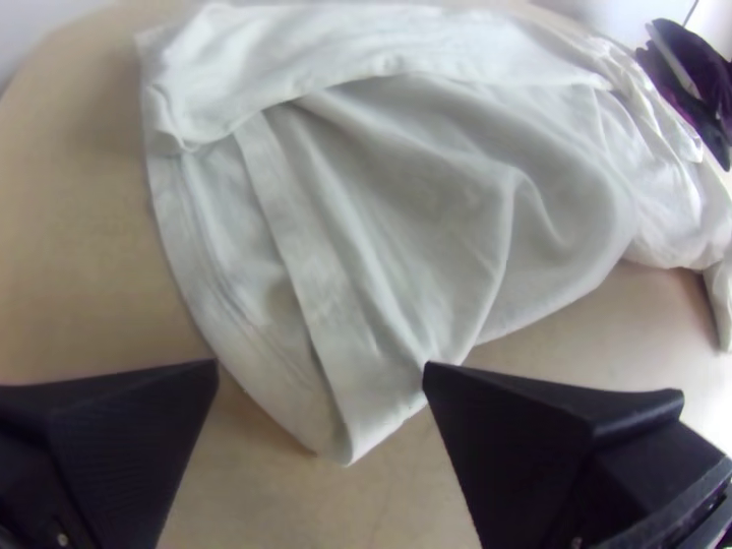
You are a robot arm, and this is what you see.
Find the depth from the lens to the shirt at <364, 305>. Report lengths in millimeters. 141 mm
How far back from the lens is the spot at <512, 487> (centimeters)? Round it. 6 cm
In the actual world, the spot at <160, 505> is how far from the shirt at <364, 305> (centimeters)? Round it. 10 cm
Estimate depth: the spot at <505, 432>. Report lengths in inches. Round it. 3 in
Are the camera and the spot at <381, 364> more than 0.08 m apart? yep
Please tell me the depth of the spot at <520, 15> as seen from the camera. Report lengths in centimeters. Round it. 35 cm
